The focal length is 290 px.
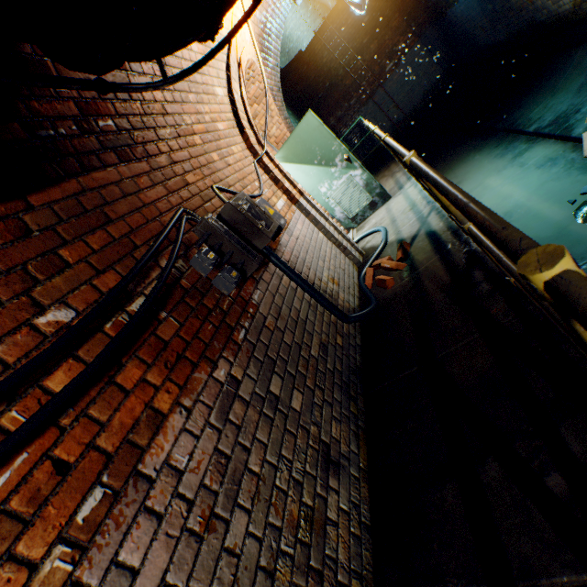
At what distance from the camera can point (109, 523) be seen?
976 millimetres

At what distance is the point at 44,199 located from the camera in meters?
1.36

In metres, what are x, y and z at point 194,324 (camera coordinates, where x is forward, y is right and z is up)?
(1.70, -0.57, -0.18)

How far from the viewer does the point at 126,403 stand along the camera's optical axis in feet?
3.98

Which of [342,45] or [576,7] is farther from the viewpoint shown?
[342,45]

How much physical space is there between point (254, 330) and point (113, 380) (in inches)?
37.6

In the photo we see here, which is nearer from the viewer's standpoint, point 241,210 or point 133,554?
point 133,554

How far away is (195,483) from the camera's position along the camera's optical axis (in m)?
1.23

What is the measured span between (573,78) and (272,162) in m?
5.07

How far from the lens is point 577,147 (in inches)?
157

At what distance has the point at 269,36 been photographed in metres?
5.52

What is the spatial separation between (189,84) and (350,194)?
3.47m

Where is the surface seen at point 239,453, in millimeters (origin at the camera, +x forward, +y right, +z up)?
(1441, -264, -786)

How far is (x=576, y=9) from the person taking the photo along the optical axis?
462cm

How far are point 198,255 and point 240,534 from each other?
1494 mm

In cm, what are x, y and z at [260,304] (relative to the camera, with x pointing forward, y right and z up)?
(226, -26, -9)

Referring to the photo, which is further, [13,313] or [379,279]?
[379,279]

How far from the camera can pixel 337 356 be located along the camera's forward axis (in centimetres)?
260

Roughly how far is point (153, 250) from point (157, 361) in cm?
65

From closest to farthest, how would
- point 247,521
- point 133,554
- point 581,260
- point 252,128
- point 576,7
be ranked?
point 133,554
point 247,521
point 581,260
point 252,128
point 576,7

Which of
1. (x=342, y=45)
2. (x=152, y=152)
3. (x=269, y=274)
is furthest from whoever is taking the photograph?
(x=342, y=45)

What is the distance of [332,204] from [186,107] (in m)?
3.58

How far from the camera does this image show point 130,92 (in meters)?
1.55
